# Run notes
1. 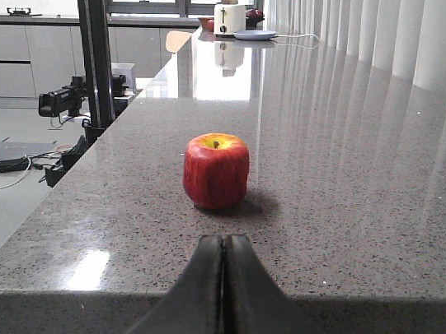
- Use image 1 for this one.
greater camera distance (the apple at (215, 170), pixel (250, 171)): Pixel (250, 171)
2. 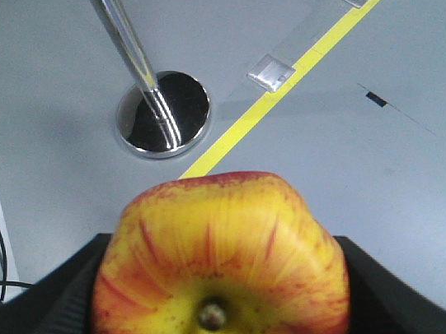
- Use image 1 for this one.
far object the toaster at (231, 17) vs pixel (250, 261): The toaster at (231, 17)
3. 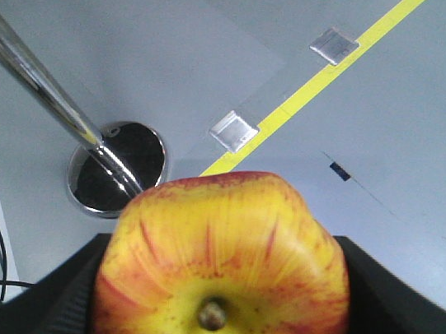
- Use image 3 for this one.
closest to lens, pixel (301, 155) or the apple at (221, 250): The apple at (221, 250)
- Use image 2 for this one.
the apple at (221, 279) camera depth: 0.09 metres
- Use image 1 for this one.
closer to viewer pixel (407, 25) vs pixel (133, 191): Pixel (133, 191)
